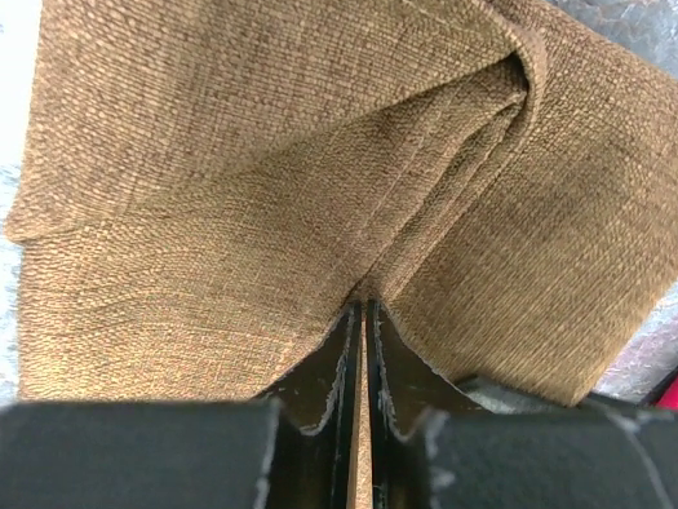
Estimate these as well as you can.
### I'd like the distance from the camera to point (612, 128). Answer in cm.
Around 11.1 centimetres.

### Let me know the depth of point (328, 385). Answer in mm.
Around 88 millimetres.

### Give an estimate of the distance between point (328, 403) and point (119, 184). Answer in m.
Around 0.063 metres.

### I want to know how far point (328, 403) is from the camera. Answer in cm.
Around 7.9 centimetres.

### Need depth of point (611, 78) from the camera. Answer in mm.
Around 106 millimetres.

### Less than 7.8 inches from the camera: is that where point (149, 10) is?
Yep.

